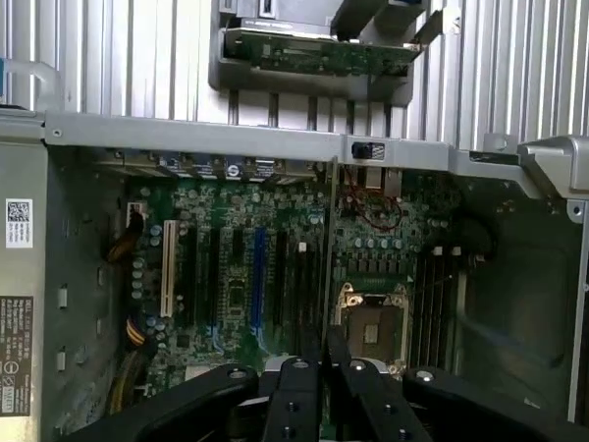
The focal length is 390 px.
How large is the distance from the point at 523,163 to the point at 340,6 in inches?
8.43

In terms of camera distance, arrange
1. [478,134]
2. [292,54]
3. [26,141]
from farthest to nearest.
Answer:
1. [478,134]
2. [292,54]
3. [26,141]

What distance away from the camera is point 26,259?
0.649 feet

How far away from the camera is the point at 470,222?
0.384 meters

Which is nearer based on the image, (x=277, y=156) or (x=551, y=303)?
(x=277, y=156)

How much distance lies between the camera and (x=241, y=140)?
21.1 cm

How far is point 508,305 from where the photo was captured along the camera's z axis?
1.082 ft

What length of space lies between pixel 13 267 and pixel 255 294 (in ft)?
0.662

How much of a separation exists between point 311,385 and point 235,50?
304 mm

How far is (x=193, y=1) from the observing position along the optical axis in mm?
367

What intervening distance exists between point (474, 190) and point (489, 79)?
6.16 inches

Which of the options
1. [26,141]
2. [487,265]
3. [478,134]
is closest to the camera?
[26,141]

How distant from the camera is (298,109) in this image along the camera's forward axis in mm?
389

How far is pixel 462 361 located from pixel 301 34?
34.6 cm

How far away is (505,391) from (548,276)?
0.112 meters

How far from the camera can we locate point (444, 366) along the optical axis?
0.400 m

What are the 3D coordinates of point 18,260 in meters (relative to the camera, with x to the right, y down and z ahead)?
(-0.144, 0.021, 0.197)

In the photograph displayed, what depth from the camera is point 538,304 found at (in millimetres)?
294

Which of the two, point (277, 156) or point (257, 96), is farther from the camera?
point (257, 96)

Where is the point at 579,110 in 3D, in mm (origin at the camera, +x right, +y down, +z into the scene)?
(327, -127, 446)

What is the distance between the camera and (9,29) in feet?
1.113

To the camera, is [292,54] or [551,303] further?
[292,54]

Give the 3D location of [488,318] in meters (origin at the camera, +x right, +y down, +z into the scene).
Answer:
(0.179, 0.090, 0.357)
